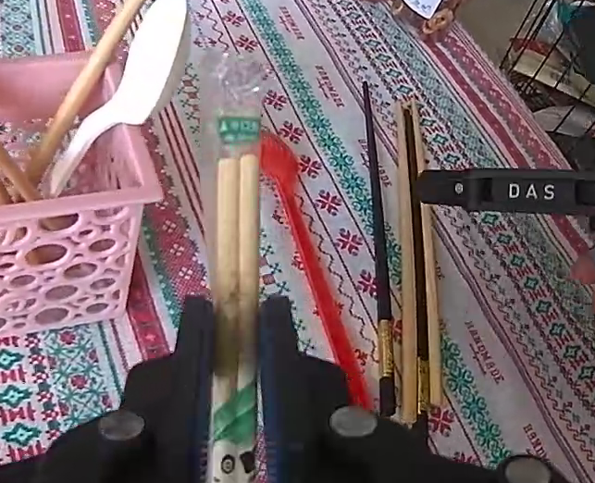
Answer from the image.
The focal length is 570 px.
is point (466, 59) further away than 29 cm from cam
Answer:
Yes
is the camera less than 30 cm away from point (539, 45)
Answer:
No
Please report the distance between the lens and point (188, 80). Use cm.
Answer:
35
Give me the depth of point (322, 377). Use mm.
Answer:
96
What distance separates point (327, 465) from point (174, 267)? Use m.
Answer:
0.21
